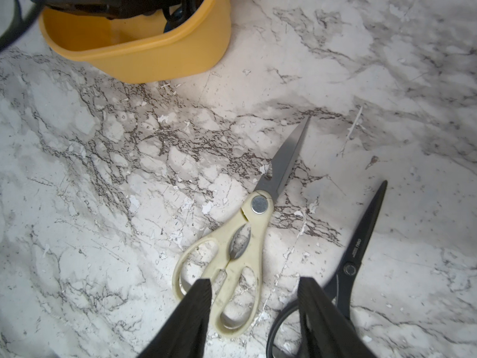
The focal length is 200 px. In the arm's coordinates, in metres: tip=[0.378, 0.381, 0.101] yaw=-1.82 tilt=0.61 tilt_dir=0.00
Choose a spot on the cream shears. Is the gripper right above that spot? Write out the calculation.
Cream shears: at (239, 235)
Where the gripper would land: (263, 253)
Gap right in the image ≈ -0.023 m
Gap up in the image ≈ 0.012 m
Image right, in the arm's axes = (cos(yaw), sin(yaw)) = (cos(-1.82), sin(-1.82)) = (-0.247, -0.969)
Image up, in the arm's axes = (-sin(yaw), cos(yaw)) = (0.969, -0.247)
Move = gap right * image right + gap up * image up = -0.023 * (-0.247, -0.969) + 0.012 * (0.969, -0.247) = (0.017, 0.019) m
Goal = tip + move = (0.378, 0.381) + (0.017, 0.019) = (0.395, 0.400) m
Distance to move = sqrt(0.017^2 + 0.019^2) = 0.025 m
Lined up (within 0.02 m)? 0.025 >= 0.02, so no
